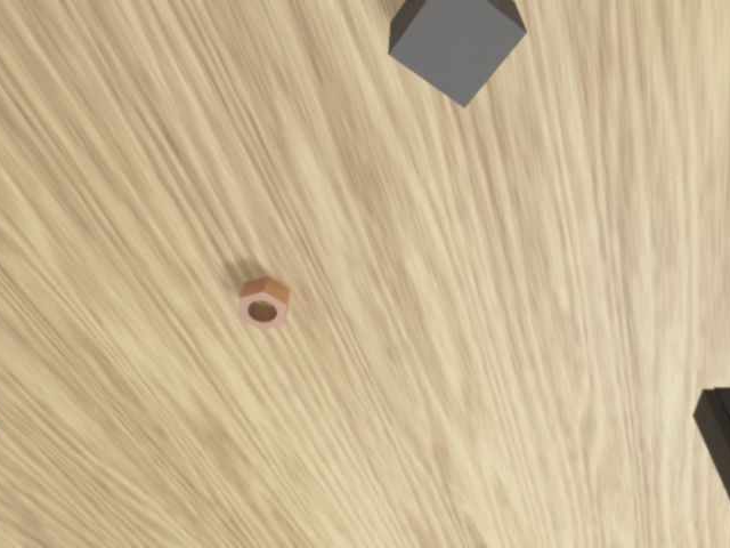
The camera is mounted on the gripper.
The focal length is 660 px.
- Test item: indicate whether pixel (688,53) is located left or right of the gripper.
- Right
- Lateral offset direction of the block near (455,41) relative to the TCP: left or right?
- Right
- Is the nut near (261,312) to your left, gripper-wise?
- Yes
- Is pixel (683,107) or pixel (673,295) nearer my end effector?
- Pixel (683,107)
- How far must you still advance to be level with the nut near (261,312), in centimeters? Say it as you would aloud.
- Twenty-two centimetres
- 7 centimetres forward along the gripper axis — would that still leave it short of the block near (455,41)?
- Yes
